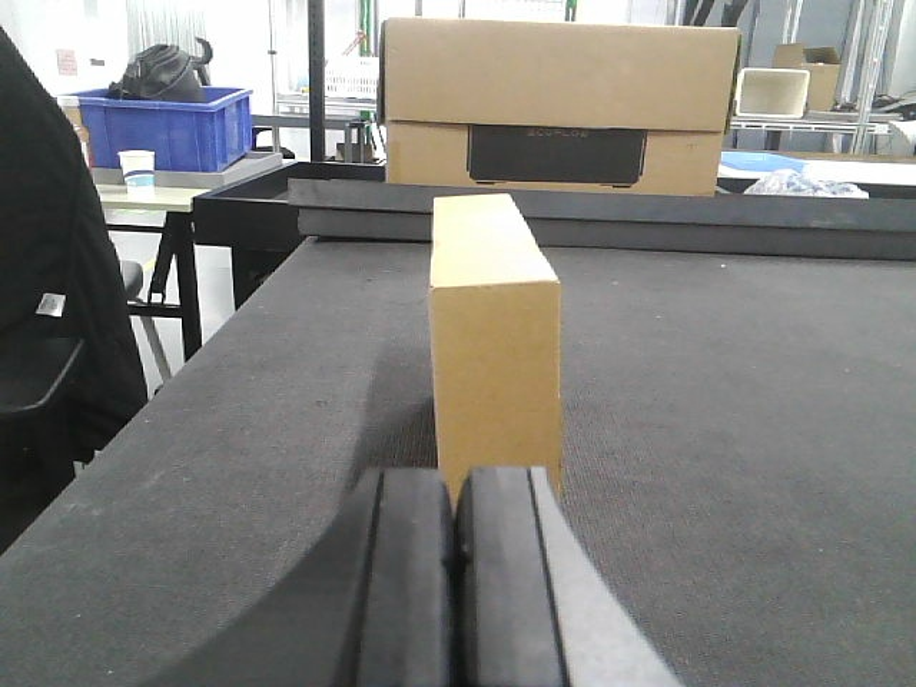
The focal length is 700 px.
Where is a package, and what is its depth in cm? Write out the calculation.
Pixel: (494, 335)
Endpoints: (431, 348), (560, 348)
Size in pixels = 560 - 431 = 129 px
Actual size: about 5.5 cm
Depth = focal length * actual size / size in pixels = 700 * 5.5 / 129 = 29.8 cm
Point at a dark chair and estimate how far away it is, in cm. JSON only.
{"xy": [43, 345], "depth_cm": 91.9}
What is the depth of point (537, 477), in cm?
10.5
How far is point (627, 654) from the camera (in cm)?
7.2
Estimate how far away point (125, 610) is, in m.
0.320
